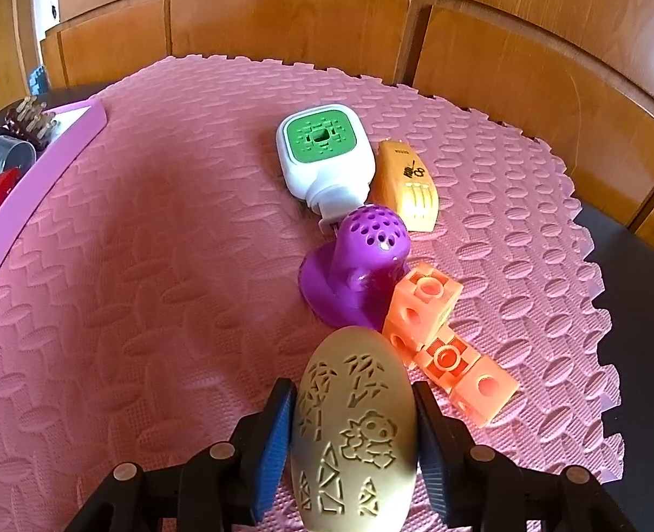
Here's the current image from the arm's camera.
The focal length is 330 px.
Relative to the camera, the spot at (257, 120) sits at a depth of 266 millimetres.
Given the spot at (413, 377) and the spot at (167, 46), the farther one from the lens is the spot at (167, 46).
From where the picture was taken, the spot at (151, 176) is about 208 millimetres away.
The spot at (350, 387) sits 97 millimetres from the camera.
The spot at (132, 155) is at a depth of 226 millimetres.
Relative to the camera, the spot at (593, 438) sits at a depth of 114 millimetres.
